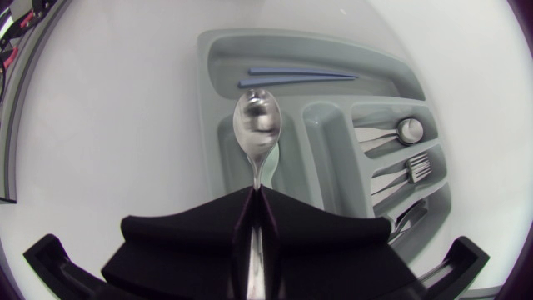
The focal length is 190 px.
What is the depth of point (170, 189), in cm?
13.6
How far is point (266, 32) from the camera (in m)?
0.17
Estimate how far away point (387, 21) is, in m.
0.45
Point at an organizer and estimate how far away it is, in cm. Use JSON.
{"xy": [326, 170], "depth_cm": 17.0}
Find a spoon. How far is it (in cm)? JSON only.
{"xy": [258, 122], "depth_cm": 10.1}
